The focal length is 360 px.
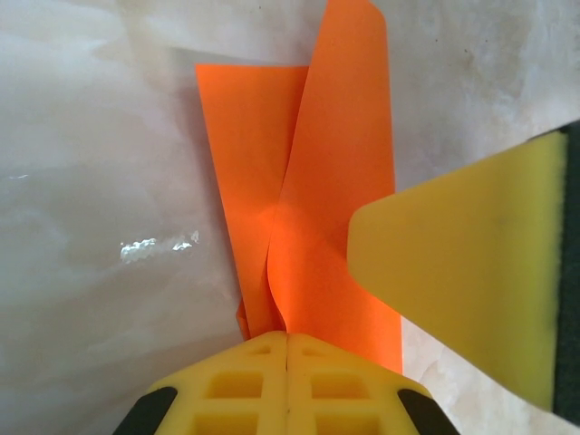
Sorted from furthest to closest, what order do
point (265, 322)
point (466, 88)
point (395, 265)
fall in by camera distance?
point (466, 88)
point (265, 322)
point (395, 265)

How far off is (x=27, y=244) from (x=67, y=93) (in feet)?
0.10

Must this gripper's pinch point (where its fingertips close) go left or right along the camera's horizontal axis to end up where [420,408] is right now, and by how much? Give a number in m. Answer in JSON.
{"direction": "right", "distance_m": 0.022}

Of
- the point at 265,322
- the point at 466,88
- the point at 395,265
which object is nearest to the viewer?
the point at 395,265

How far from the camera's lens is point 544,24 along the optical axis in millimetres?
194

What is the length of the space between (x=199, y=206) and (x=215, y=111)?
2.3 cm

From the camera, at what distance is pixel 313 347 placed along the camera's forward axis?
82 millimetres

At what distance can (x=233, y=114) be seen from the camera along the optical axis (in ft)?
0.29

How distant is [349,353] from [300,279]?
2.5 cm

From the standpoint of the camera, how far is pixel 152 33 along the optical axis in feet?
0.26

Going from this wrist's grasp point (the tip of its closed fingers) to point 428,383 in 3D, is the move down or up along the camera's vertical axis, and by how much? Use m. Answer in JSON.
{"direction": "down", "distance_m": 0.026}

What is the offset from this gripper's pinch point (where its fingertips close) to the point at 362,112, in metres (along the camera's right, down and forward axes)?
(0.024, -0.068, 0.017)

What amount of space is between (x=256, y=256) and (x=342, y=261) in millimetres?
27

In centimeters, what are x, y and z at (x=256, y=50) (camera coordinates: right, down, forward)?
(-0.7, -4.5, 9.5)

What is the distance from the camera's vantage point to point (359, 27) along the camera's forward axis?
0.362 ft

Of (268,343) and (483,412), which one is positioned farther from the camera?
(483,412)

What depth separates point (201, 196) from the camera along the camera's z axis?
85 millimetres

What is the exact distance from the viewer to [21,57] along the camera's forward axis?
2.63 inches

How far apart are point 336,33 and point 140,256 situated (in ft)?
0.28

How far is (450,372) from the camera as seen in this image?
0.14 m

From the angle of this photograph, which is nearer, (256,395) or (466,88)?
(256,395)

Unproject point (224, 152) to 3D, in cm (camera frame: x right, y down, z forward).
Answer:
(-1.5, -1.7, 8.7)

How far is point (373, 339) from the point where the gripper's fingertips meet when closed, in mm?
31

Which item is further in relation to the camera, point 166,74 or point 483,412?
point 483,412

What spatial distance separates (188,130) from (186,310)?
4.2 cm

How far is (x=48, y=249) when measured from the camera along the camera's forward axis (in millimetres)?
68

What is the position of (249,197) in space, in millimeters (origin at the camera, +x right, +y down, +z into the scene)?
(-9, -6, 90)
